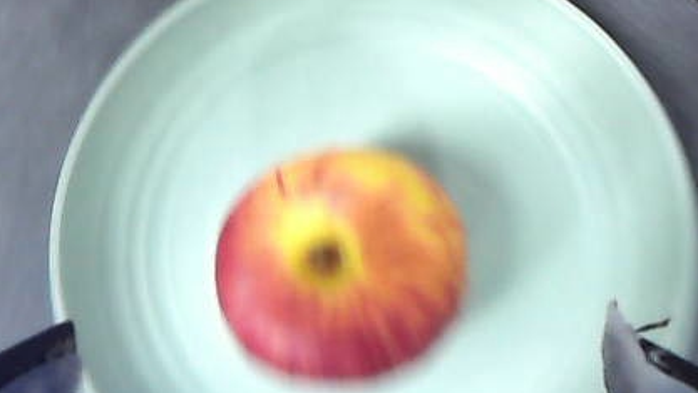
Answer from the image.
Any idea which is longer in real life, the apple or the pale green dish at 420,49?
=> pale green dish
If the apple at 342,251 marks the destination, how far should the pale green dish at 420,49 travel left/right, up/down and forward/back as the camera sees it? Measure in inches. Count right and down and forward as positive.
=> (-1.0, 2.5, -2.3)
